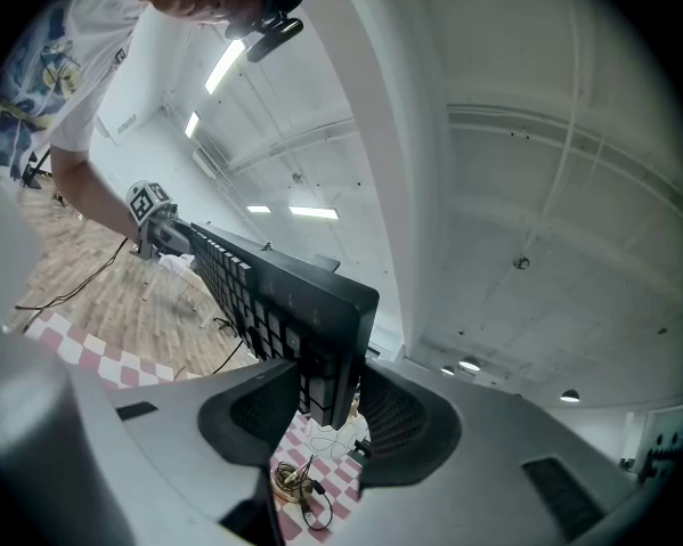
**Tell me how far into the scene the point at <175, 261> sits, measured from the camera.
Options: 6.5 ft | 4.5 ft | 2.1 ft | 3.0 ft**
6.5 ft

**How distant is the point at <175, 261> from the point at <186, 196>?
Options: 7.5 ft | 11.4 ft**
11.4 ft

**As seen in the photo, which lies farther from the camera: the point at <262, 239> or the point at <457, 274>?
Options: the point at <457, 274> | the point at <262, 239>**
the point at <262, 239>

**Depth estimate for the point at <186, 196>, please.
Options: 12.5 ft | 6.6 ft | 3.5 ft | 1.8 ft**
12.5 ft

